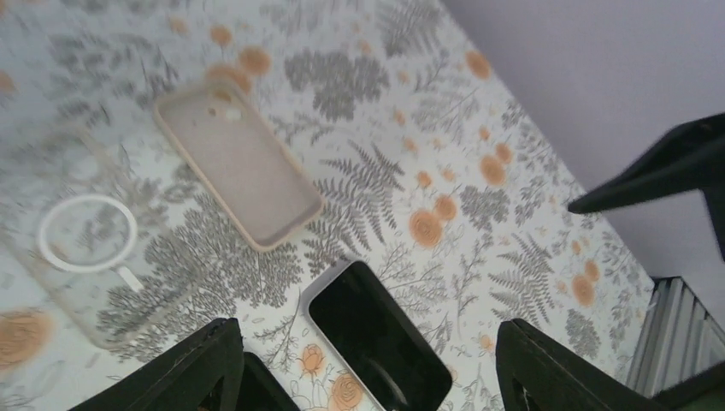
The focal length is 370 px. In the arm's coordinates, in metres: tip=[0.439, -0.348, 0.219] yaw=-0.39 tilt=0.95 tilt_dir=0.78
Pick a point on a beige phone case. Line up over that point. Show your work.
Beige phone case: at (220, 134)
Going straight down, the gripper lands at: (232, 355)
Error right in the image ≈ -0.034 m
Error up in the image ≈ 0.175 m
Image right, in the arm's axes = (cos(yaw), sin(yaw)) = (cos(-0.39), sin(-0.39)) = (0.925, -0.380)
Image up, in the arm's axes = (-sin(yaw), cos(yaw)) = (0.380, 0.925)
Move = error right · image right + error up · image up = -0.034 · (0.925, -0.380) + 0.175 · (0.380, 0.925) = (0.035, 0.175) m
Goal = tip + move = (0.439, -0.348) + (0.035, 0.175) = (0.474, -0.173) m
Length of the move = √(0.035² + 0.175²) = 0.178 m
Lined up to begin with (within 0.02 m)? 0.178 ≥ 0.02, so no
